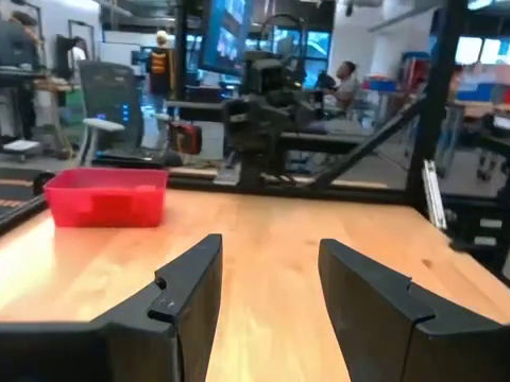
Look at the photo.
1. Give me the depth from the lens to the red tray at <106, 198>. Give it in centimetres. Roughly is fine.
That's 58 centimetres.
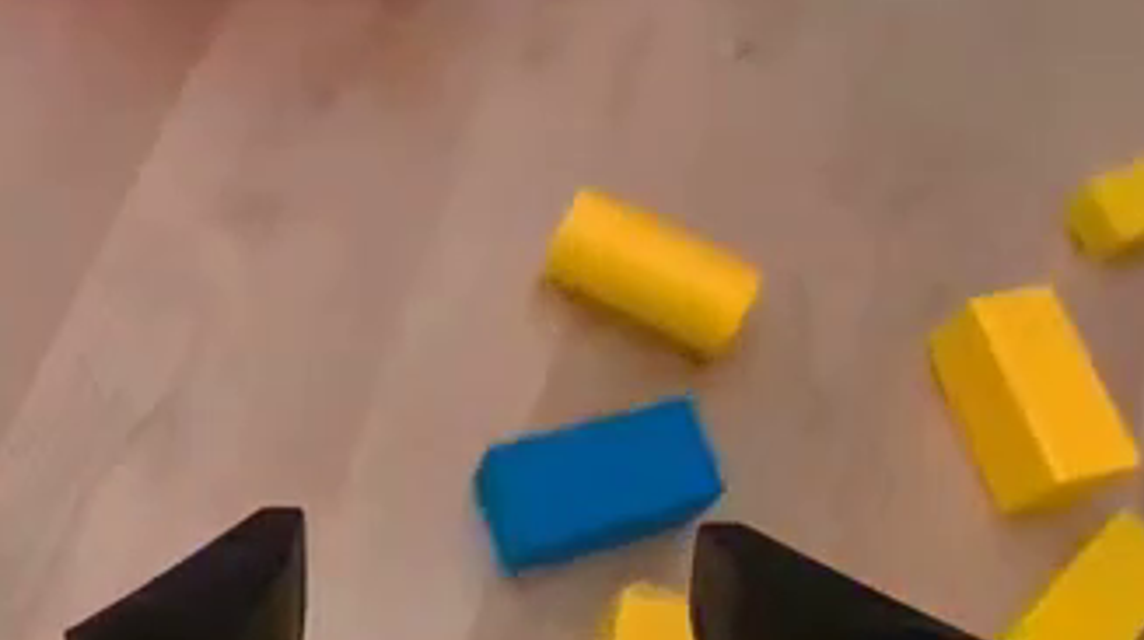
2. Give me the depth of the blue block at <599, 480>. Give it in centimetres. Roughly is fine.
That's 30 centimetres.
